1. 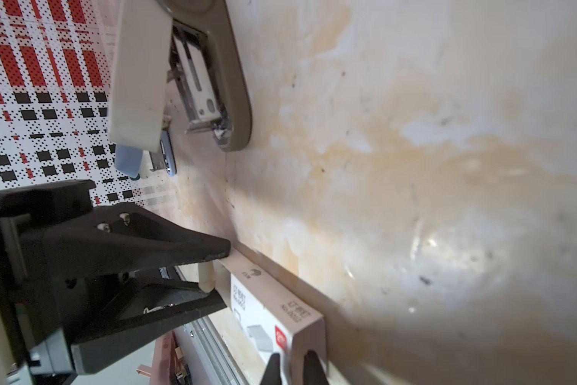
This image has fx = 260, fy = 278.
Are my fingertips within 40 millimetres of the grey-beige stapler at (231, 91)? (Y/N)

N.

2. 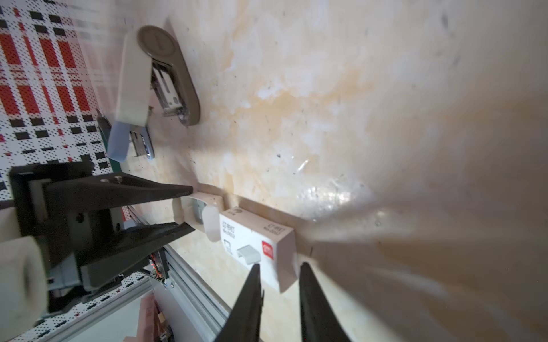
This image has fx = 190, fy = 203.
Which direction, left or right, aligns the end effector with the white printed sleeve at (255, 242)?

Left.

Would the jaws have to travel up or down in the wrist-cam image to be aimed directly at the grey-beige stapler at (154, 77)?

Up.

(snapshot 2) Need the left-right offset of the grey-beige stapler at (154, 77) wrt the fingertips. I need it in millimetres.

88 millimetres left.

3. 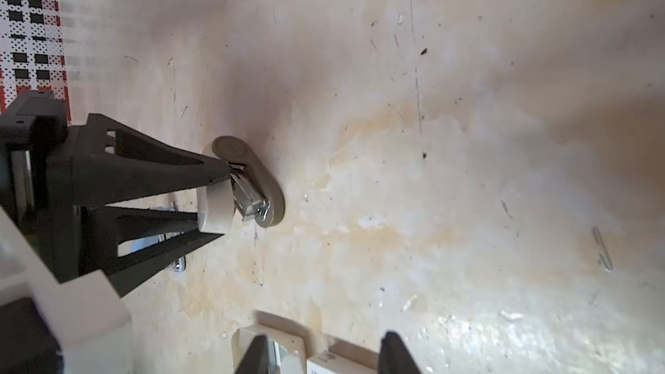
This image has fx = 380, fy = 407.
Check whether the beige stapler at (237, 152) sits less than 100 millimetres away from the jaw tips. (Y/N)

N.

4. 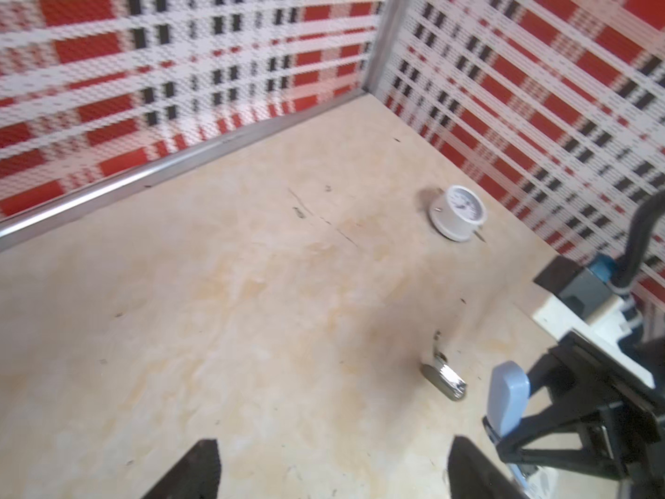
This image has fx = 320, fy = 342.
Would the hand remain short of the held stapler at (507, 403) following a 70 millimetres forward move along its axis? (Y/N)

Y.

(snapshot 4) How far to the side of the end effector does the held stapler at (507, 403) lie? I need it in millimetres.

133 millimetres right.

